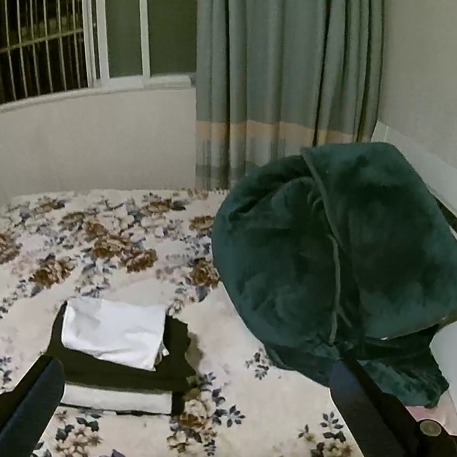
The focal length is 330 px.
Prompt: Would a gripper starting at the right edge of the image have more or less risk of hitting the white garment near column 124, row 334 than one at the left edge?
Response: less

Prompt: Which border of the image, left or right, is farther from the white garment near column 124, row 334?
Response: right

